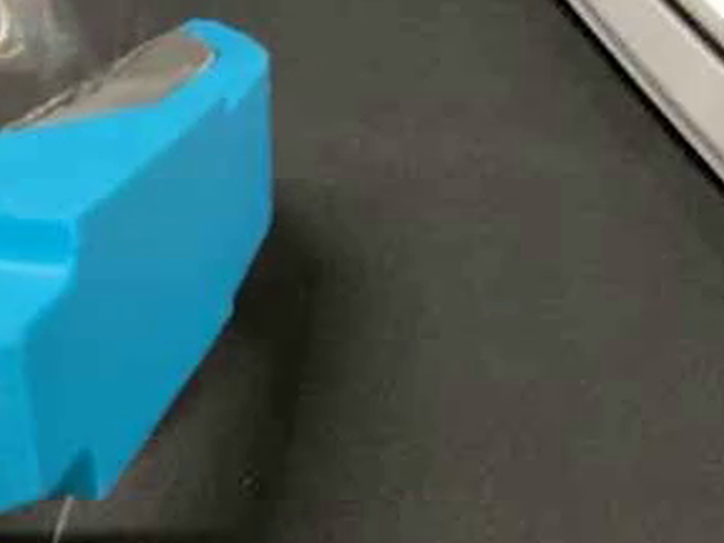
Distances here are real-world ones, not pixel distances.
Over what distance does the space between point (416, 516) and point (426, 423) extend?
0.73 inches

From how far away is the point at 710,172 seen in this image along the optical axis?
252 millimetres

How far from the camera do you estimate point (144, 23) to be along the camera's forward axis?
0.250 meters

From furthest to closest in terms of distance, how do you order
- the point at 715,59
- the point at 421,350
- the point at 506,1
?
1. the point at 506,1
2. the point at 715,59
3. the point at 421,350

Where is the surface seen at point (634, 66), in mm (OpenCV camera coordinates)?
(66, -49, 265)

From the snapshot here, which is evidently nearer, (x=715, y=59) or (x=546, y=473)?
(x=546, y=473)

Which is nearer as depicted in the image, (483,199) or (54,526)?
(54,526)

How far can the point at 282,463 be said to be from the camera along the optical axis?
0.621ft

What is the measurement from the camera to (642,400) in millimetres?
211

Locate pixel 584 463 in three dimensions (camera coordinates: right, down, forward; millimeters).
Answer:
(40, 35, 200)

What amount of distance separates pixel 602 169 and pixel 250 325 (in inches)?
3.63

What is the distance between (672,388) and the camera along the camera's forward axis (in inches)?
8.41

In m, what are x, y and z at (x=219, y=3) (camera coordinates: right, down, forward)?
(-0.034, -0.064, 0.259)

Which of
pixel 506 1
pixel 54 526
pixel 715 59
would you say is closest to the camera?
pixel 54 526

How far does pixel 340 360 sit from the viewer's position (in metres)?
0.204

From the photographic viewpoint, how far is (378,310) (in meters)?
0.213

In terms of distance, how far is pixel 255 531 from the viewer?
181 mm

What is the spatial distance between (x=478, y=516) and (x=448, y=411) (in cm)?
2.1

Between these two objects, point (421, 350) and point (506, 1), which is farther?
point (506, 1)

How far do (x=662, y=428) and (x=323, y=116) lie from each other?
0.098 meters

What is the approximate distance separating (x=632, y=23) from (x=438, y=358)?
0.104 m

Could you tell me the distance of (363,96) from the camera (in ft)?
0.815

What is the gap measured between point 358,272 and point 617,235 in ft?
0.195
